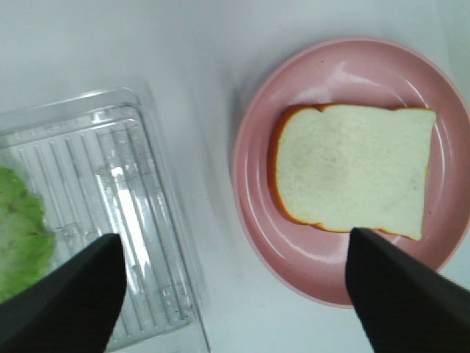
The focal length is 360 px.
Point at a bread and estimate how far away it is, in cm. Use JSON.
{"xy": [348, 165], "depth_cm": 28.4}
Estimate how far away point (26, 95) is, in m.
0.261
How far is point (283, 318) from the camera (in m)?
0.312
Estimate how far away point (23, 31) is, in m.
0.257
